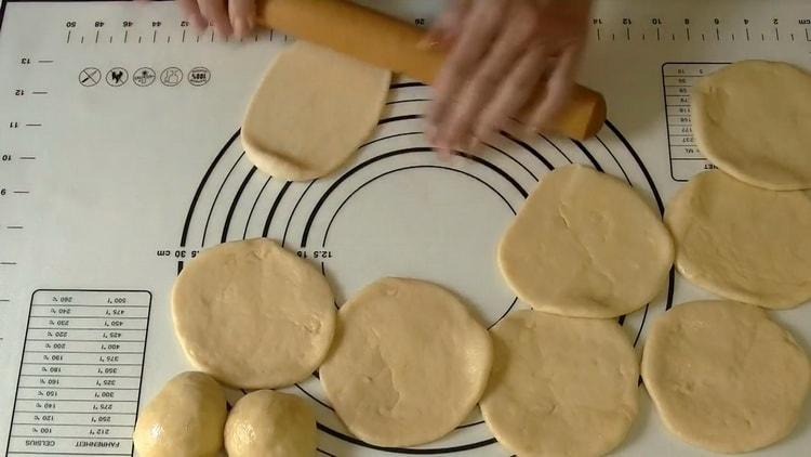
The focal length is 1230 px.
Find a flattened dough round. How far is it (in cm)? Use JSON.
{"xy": [585, 247], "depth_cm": 75.6}
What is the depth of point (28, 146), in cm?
80.3
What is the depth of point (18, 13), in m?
0.847
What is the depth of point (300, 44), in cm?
82.0
